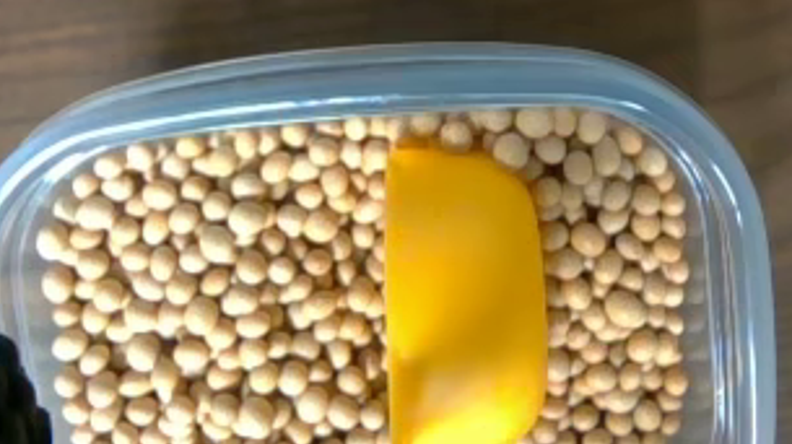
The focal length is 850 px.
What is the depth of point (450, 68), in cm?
16.2
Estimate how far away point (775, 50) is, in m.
0.228
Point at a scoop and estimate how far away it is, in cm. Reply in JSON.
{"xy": [463, 245], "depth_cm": 16.6}
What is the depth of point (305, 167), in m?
0.177
